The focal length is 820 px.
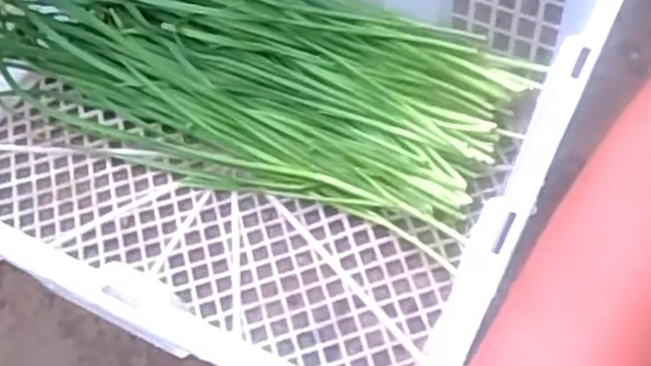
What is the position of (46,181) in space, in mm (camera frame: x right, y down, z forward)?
(-208, -2, 632)

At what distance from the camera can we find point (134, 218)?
0.613m

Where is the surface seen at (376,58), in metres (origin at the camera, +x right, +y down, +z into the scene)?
(0.039, -0.095, 0.619)

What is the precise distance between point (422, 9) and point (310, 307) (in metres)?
0.241

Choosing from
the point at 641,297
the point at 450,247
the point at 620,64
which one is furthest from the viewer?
the point at 620,64

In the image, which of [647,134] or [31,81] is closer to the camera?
[647,134]

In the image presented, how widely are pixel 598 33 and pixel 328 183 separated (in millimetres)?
220

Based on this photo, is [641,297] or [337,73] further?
[337,73]

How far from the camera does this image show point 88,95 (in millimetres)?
656

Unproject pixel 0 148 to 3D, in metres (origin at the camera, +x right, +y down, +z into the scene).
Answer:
(-0.249, -0.028, 0.650)

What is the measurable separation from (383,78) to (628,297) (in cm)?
41.2

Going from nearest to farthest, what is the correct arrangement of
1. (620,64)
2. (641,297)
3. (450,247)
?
(641,297), (450,247), (620,64)

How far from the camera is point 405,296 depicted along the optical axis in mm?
562

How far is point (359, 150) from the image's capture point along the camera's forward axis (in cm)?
59.2

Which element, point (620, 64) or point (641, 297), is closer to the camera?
point (641, 297)

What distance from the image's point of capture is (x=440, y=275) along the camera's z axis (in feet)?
1.852

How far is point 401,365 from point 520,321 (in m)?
0.307

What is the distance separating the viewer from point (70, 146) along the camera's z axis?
64.4 cm

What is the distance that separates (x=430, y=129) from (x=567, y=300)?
37.0 cm

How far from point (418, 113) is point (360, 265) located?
0.118 metres

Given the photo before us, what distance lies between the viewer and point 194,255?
592 mm

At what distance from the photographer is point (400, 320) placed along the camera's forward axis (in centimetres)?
55.2

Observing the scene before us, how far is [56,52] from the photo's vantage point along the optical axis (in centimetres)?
66.7
